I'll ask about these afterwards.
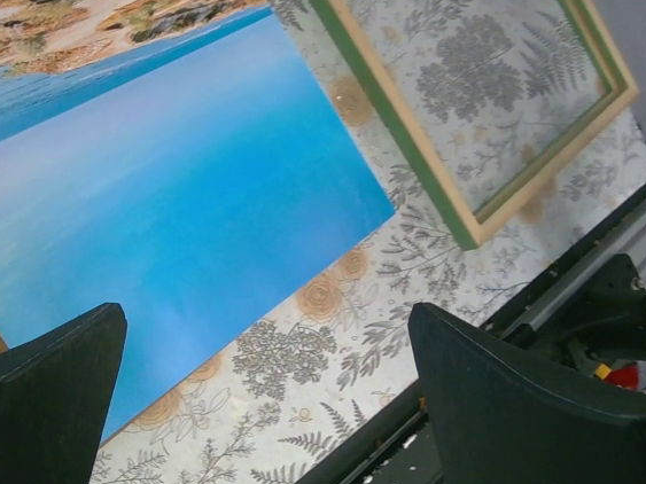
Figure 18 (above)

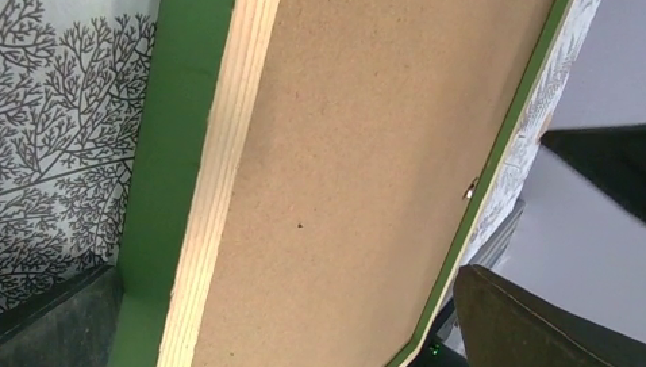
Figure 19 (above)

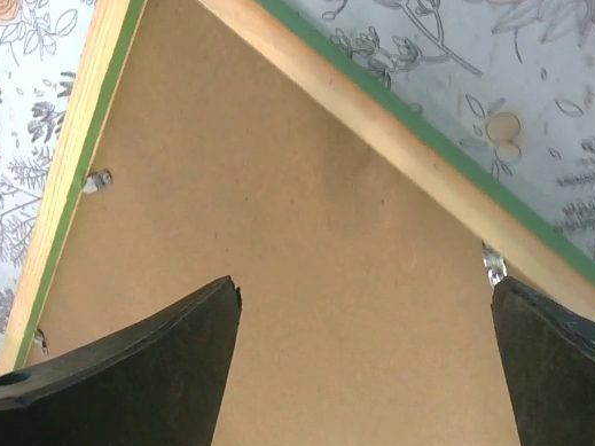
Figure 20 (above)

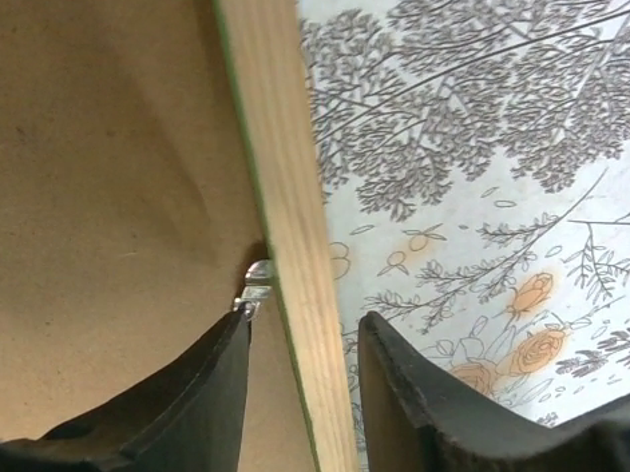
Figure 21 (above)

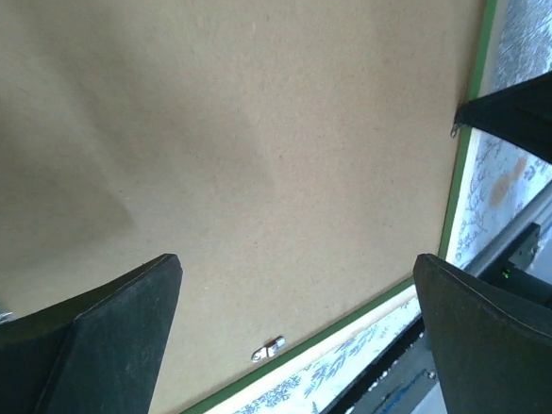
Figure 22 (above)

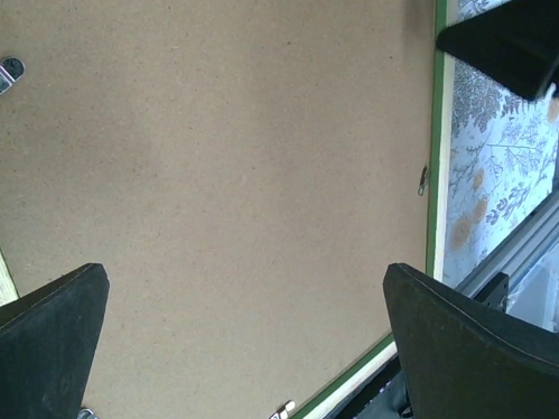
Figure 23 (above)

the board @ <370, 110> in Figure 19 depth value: 8.8 in
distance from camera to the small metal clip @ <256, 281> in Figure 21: 6.5 in
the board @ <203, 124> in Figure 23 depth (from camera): 9.3 in
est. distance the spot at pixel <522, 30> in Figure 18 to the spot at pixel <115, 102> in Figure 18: 17.6 in
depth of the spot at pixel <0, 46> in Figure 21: 4.4 in
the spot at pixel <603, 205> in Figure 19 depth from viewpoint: 29.5 in
